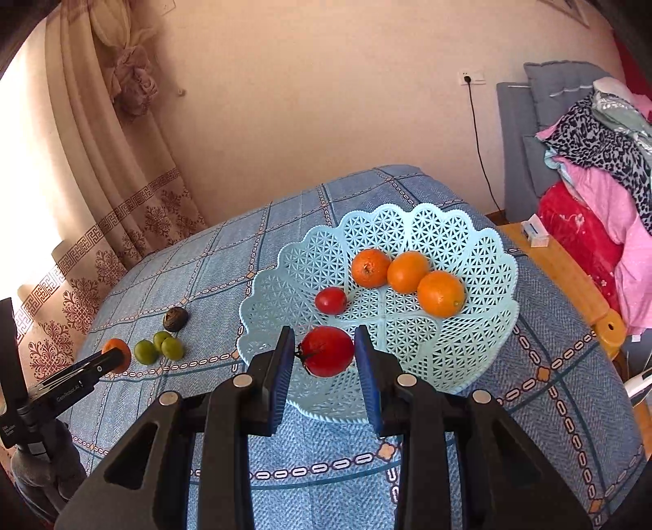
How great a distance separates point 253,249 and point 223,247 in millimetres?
97

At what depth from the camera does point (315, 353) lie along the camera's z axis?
0.111 m

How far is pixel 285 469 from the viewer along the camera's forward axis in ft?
0.452

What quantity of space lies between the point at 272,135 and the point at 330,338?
1.116 metres

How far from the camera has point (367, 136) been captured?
3.384 feet

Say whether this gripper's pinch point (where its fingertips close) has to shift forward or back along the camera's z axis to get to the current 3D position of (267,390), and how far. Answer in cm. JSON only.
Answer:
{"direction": "back", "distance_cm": 5.4}

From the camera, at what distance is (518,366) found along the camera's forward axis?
0.427 feet

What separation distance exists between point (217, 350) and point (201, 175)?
110.3 cm

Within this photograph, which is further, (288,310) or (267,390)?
(288,310)

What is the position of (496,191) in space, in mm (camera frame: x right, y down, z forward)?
(1044, -470, 1201)

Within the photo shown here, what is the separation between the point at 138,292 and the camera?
422 mm

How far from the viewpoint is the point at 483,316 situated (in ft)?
0.481

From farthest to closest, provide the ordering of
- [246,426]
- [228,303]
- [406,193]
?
[406,193], [228,303], [246,426]

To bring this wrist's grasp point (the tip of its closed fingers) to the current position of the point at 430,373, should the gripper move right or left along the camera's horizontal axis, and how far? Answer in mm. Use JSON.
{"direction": "right", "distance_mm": 70}

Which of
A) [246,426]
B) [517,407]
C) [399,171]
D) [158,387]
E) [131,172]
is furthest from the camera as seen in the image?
[131,172]

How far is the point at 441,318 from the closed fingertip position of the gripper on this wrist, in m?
0.102

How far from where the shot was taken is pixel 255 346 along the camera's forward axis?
0.576 ft

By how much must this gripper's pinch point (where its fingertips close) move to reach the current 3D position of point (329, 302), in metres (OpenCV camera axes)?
(0.004, -0.007, 0.093)

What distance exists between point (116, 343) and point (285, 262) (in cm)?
21.1

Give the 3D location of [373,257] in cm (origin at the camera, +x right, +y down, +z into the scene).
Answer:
(4.6, -1.1, 22.9)

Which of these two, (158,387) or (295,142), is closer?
(158,387)

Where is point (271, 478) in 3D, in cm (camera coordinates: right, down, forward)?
(-3.9, 15.4, 13.5)

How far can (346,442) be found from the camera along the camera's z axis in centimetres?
14.3

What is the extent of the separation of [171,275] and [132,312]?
11.2 centimetres

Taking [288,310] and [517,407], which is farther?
[288,310]

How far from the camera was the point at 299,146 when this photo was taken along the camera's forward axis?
3.426 ft

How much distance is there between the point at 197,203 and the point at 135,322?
0.971 meters
